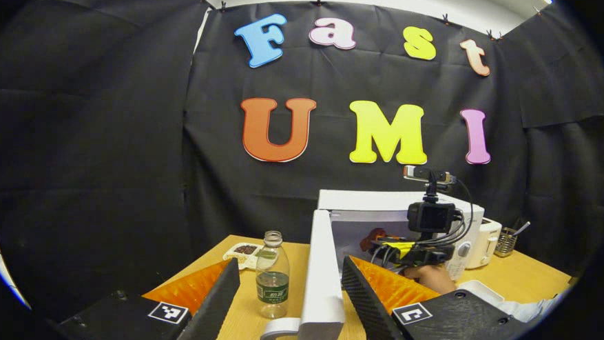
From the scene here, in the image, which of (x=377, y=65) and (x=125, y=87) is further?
(x=377, y=65)

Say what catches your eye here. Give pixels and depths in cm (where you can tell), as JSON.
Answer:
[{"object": "small wire basket", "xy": [505, 245]}, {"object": "oven door", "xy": [320, 298], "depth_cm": 14.4}, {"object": "clear plastic bottle", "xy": [273, 274]}]

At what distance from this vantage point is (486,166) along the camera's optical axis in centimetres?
75.6

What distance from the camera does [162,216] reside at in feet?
2.361

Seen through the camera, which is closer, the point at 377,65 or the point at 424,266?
the point at 424,266

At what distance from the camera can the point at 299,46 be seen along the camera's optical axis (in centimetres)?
86.4

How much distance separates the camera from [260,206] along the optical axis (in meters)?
0.845

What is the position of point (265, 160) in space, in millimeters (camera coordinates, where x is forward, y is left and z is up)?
(852, 143, 42)

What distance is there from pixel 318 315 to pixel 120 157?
0.774 m

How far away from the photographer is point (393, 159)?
85.3 cm

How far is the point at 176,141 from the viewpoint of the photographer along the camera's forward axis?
0.779 m

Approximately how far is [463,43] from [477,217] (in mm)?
1130

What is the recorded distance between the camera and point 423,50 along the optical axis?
835 mm

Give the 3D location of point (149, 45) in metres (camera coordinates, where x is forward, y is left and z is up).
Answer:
(0.561, 0.590, 0.542)

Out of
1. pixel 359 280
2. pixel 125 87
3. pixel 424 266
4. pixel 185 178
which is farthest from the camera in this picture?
pixel 185 178

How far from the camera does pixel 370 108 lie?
85.9 centimetres

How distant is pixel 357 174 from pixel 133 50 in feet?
3.412

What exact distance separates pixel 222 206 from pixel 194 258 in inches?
13.15
